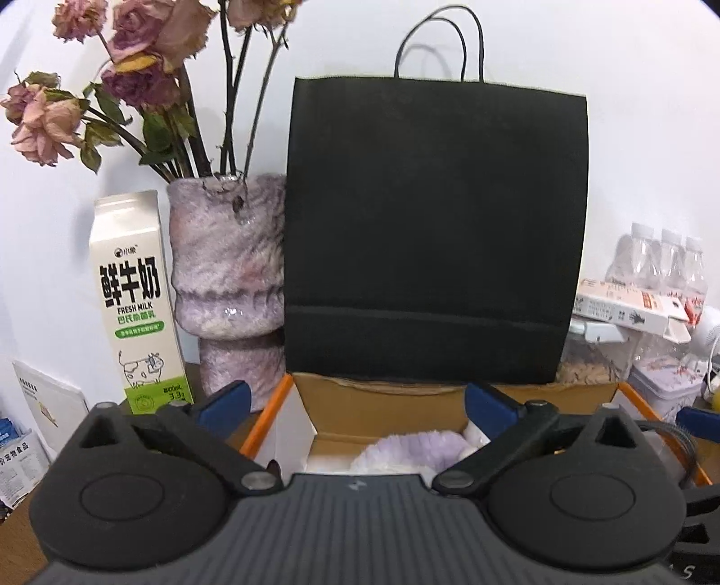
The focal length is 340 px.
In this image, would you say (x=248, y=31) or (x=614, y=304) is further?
(x=614, y=304)

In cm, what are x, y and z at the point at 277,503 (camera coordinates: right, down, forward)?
(-1.5, 3.7, 5.2)

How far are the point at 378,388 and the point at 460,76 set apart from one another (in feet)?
1.115

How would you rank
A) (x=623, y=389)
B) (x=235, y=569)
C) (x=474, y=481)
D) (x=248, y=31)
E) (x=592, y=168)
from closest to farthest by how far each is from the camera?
1. (x=235, y=569)
2. (x=474, y=481)
3. (x=248, y=31)
4. (x=623, y=389)
5. (x=592, y=168)

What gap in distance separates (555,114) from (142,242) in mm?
365

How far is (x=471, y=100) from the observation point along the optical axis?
0.221m

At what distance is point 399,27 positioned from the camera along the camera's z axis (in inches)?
11.45

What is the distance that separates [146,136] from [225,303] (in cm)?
18.1

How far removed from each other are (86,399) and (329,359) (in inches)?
25.93

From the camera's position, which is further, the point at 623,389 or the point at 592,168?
the point at 592,168

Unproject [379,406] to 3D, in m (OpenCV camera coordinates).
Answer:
(0.018, 0.092, 0.280)

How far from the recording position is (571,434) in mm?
80

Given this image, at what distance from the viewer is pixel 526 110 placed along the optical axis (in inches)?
8.29

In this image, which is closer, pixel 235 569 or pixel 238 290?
pixel 235 569

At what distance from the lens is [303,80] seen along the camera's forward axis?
0.236m

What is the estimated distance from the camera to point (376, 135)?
9.51 inches

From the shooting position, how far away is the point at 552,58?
0.900 feet

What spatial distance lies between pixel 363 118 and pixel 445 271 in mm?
139

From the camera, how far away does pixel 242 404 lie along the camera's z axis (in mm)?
129

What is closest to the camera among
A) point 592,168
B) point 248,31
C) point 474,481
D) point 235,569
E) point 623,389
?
point 235,569

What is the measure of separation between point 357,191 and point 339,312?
0.333ft

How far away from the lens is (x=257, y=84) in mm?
330

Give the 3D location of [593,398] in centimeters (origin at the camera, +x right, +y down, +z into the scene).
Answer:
(22.8, 9.6, 25.7)
